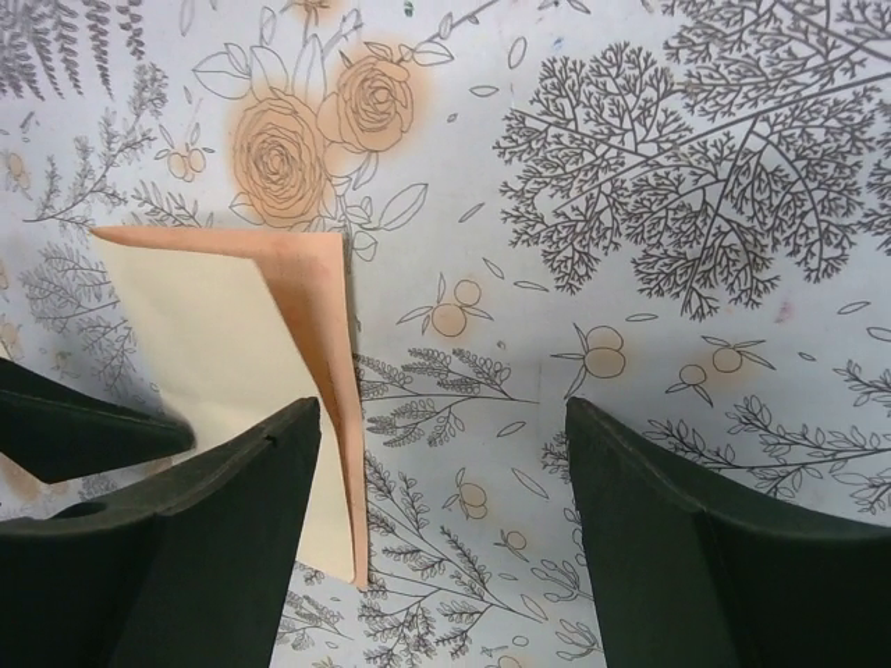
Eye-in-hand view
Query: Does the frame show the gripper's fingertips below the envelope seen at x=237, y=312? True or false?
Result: true
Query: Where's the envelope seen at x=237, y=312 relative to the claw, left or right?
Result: left
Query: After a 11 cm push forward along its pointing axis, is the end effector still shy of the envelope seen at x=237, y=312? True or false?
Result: false
